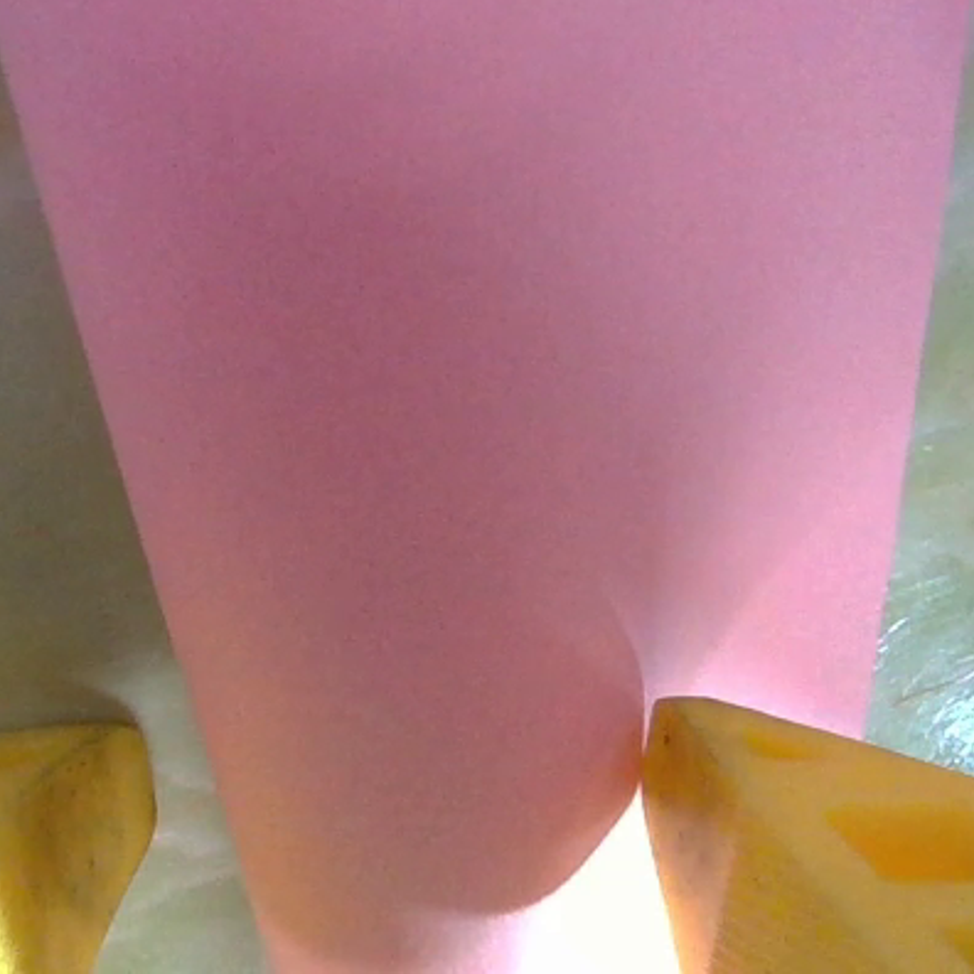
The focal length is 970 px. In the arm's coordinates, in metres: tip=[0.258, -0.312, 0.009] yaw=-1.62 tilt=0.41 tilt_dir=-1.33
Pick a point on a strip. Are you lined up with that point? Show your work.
Strip: pixel (488, 284)
Going straight down, the gripper lands at: (373, 682)
Offset right in the picture ≈ 0.010 m
Offset up in the picture ≈ 0.040 m
Picture right, in the arm's axes = (cos(yaw), sin(yaw)) = (cos(-1.62), sin(-1.62)) = (-0.049, -0.999)
Picture up, in the arm's axes = (-sin(yaw), cos(yaw)) = (0.999, -0.049)
Move = offset right × picture right + offset up × picture up = 0.010 × (-0.049, -0.999) + 0.040 × (0.999, -0.049) = (0.039, -0.012) m
New position = tip + move = (0.258, -0.312) + (0.039, -0.012) = (0.297, -0.324) m
Length of the move = √(0.039² + (-0.012)²) = 0.041 m
Lined up (within 0.02 m)? 0.041 ≥ 0.02, so no
